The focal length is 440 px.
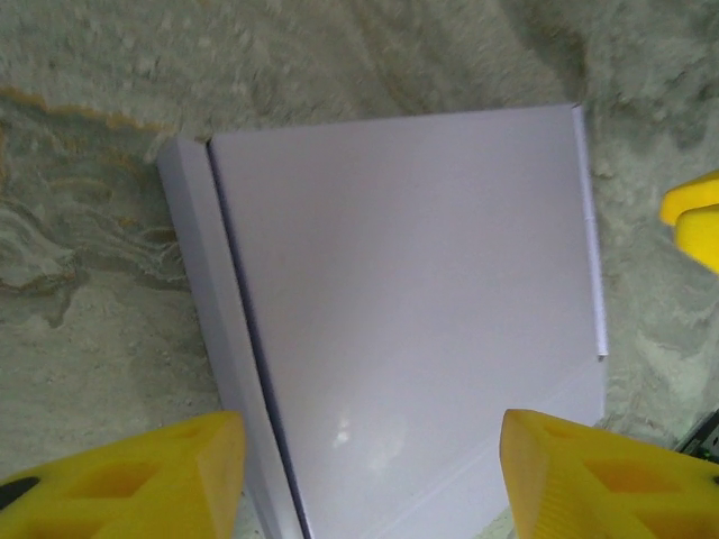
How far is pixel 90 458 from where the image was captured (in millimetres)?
70

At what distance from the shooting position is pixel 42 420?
5.13 inches

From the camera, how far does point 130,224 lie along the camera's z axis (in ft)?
0.467

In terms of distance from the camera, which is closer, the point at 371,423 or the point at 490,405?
the point at 371,423

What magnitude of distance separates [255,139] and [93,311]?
0.245ft

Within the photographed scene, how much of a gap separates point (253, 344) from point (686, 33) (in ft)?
1.624

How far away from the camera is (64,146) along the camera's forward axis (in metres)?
0.131

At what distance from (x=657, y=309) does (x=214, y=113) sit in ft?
1.321

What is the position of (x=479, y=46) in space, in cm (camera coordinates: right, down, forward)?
(6.2, -12.2, 23.8)

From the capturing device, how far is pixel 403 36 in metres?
0.207

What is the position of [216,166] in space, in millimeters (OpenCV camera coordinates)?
(-40, -28, 119)

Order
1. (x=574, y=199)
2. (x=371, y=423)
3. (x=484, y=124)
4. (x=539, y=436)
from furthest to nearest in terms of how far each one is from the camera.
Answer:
(x=574, y=199) > (x=484, y=124) > (x=371, y=423) > (x=539, y=436)

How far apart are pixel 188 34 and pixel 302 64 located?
4.4cm

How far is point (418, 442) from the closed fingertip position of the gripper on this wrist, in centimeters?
8.0

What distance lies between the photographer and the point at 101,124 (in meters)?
0.137

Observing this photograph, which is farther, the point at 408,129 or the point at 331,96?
the point at 331,96

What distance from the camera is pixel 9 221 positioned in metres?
0.124

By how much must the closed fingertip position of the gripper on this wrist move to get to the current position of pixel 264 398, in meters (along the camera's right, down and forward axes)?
(-0.032, 0.004, 0.040)

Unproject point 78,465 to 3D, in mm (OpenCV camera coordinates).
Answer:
(-44, 30, 67)

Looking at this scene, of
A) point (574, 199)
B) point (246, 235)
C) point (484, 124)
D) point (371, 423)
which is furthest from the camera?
point (574, 199)

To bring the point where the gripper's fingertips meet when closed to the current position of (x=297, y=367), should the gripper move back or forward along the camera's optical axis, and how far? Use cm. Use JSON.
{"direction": "forward", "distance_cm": 4.2}

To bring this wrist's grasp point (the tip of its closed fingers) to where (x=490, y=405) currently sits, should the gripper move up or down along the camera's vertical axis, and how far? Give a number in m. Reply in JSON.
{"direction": "down", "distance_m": 0.023}

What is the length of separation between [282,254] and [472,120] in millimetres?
97

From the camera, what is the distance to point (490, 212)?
182 mm

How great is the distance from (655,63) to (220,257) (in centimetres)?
41.6

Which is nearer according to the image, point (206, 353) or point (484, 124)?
point (206, 353)

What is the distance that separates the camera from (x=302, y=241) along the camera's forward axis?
134 millimetres
